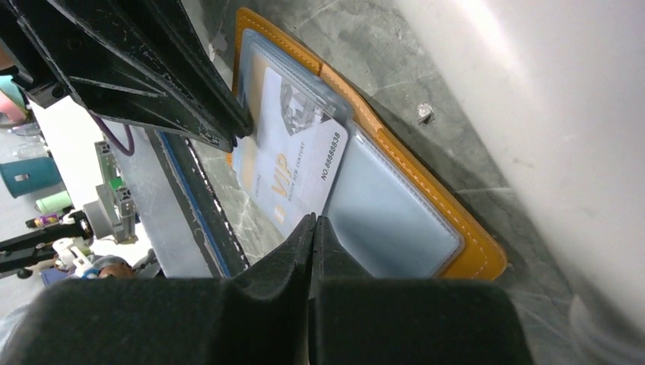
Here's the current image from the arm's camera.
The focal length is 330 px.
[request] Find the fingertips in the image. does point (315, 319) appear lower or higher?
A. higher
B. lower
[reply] B.
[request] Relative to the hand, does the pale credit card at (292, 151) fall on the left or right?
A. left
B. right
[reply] A.
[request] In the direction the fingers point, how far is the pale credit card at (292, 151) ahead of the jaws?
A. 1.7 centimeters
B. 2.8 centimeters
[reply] B.
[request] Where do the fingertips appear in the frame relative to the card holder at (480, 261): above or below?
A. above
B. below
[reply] A.
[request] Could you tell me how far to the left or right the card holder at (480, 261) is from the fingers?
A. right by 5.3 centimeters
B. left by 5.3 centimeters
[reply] A.
